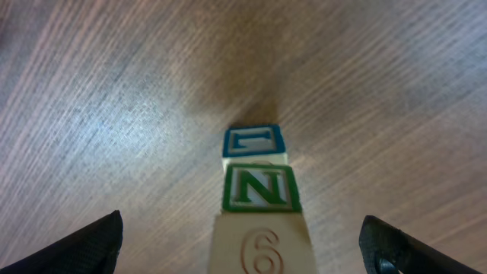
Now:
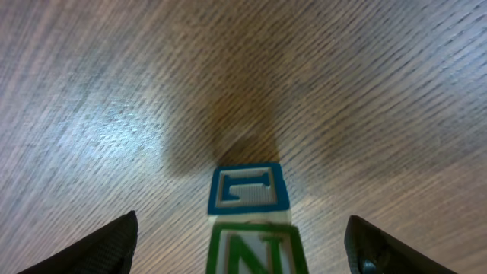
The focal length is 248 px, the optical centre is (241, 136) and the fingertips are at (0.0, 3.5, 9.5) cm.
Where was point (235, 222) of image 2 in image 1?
[243, 162]
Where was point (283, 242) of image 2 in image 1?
[280, 174]
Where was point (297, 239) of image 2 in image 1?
[290, 174]
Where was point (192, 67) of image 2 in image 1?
[210, 44]
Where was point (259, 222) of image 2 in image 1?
[262, 163]
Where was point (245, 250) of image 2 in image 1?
[252, 180]
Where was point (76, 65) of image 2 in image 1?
[118, 43]
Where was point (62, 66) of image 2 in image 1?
[106, 43]
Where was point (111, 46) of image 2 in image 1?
[147, 27]
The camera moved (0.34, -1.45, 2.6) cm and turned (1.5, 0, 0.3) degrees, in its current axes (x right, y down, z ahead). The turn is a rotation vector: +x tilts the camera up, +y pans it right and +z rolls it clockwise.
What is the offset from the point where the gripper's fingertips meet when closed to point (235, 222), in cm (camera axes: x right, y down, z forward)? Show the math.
Match in image 1: (243, 162)
Lens distortion: small
With the camera's turn undone = (243, 162) rotated by (-1.5, 0, -0.3) degrees = (243, 169)
Disparity in y = 169 - 222 = -53 px
Pixels from centre = 169 - 136 = 33 px
Depth = (focal length * move down - pixels from centre * move ahead) / disparity = (248 * (-1.45) - 33 * 2.6) / (-53) = (-359.6 - 85.8) / (-53) = -445.4 / (-53) = 8.4 cm
Right of the camera = (x - centre x) * depth / focal length = (235 - 241) * 8.4 / 248 = -0.2 cm
Down from the camera = (y - centre y) * depth / focal length = (222 - 136) * 8.4 / 248 = 2.9 cm
From the fingertips = (right, down, depth) - fingertips = (-0.2, 2.9, 8.4) - (0.0, 3.5, 9.5) = (-0.2, -0.6, -1.1) cm
Would closing now pinch that exact spot? yes
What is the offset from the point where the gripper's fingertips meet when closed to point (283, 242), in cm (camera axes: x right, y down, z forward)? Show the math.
Match in image 1: (280, 174)
Lens distortion: small
With the camera's turn undone = (280, 174) rotated by (-1.5, 0, -0.3) degrees = (280, 180)
Disparity in y = 180 - 242 = -62 px
Pixels from centre = 180 - 136 = 44 px
Depth = (focal length * move down - pixels from centre * move ahead) / disparity = (248 * (-1.45) - 44 * 2.6) / (-62) = (-359.6 - 114.4) / (-62) = -474 / (-62) = 7.6 cm
Right of the camera = (x - centre x) * depth / focal length = (283 - 241) * 7.6 / 248 = 1.3 cm
Down from the camera = (y - centre y) * depth / focal length = (242 - 136) * 7.6 / 248 = 3.2 cm
From the fingertips = (right, down, depth) - fingertips = (1.3, 3.2, 7.6) - (0.0, 3.5, 9.5) = (1.3, -0.3, -1.9) cm
Would closing now pinch that exact spot? yes
